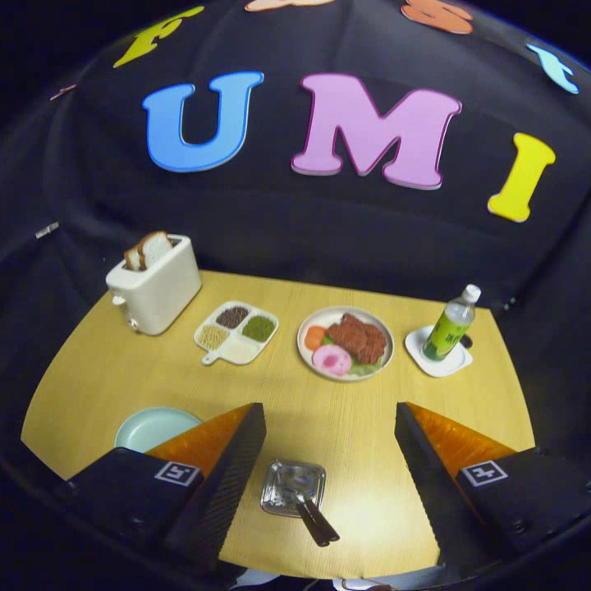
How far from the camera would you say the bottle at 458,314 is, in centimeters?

Roughly 45.5 cm

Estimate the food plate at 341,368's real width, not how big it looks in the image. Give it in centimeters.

Roughly 19.9 cm

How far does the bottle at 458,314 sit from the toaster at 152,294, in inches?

Roughly 24.0 in

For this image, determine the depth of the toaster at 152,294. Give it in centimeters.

Roughly 46.9 cm

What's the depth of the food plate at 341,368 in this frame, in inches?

Roughly 19.9 in

